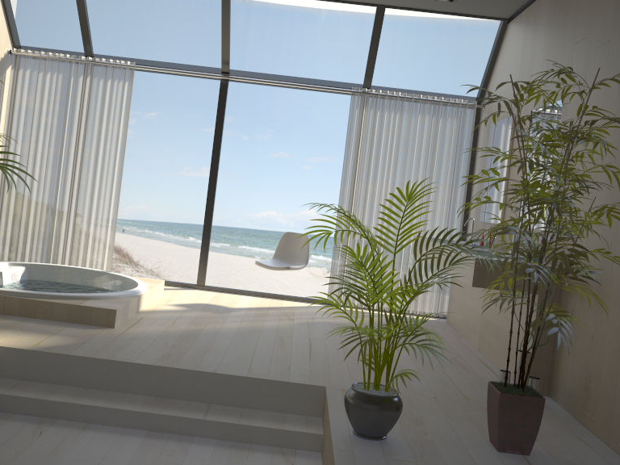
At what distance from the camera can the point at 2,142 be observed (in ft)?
22.3

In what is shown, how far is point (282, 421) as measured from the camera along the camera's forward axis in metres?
3.83

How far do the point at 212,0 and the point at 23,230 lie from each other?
1132 cm

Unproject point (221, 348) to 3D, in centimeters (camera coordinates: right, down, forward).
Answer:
(-56, 73, 457)

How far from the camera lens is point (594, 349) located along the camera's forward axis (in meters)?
3.81

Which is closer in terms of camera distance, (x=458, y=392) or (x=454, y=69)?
(x=458, y=392)

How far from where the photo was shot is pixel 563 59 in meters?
4.71

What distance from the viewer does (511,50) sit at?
19.7ft

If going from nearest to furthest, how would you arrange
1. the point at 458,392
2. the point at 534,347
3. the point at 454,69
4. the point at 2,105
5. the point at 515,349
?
the point at 534,347, the point at 458,392, the point at 515,349, the point at 2,105, the point at 454,69

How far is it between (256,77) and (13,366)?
3806 millimetres

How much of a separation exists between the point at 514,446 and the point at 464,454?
25cm

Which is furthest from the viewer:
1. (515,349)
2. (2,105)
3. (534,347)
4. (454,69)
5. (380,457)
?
(454,69)

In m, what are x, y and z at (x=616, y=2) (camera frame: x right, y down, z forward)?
(1.70, -1.28, 3.96)

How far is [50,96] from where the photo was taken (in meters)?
6.70

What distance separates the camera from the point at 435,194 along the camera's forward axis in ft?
22.3

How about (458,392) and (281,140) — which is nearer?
(458,392)

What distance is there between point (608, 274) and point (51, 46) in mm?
14265

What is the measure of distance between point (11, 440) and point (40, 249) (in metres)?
3.77

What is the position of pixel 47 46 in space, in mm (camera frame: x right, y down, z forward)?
(-5736, -4057, 15223)

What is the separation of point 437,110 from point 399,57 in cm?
1049

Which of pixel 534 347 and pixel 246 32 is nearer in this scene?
pixel 534 347

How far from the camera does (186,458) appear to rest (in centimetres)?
340

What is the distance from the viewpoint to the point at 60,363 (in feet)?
12.9
